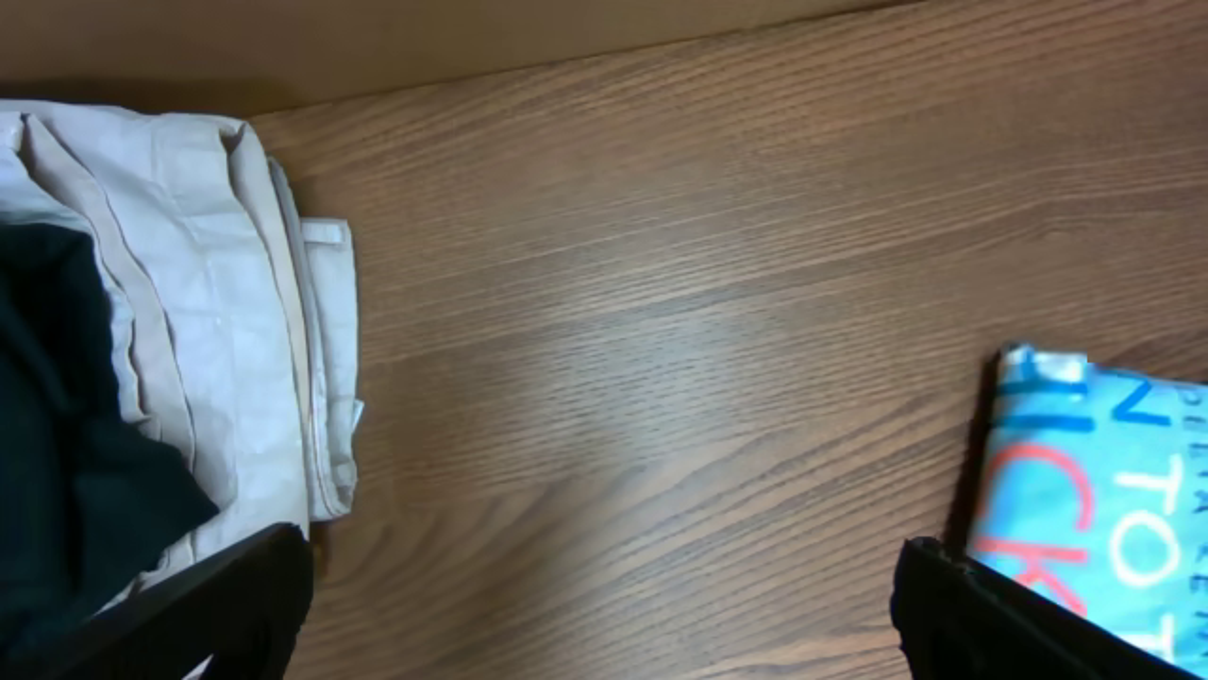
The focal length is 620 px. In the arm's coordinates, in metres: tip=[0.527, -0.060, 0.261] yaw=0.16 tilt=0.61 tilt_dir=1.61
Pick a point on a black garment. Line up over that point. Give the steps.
Black garment: pixel (102, 499)
Where the gripper would land: (562, 469)
Offset right in the picture ≈ -0.185 m
Offset up in the picture ≈ -0.009 m
Picture right, in the arm's axes = (cos(yaw), sin(yaw)) = (cos(0.16), sin(0.16)) = (0.987, 0.159)
Picture up, in the arm's axes = (-sin(yaw), cos(yaw)) = (-0.159, 0.987)
Move = offset right · picture right + offset up · picture up = -0.185 · (0.987, 0.159) + (-0.009) · (-0.159, 0.987) = (-0.181, -0.038) m
Goal = tip + move = (0.527, -0.060) + (-0.181, -0.038) = (0.346, -0.098) m
Distance to move = √((-0.181)² + (-0.038)²) = 0.185 m
Already lined up (within 0.02 m)? 0.185 ≥ 0.02, so no
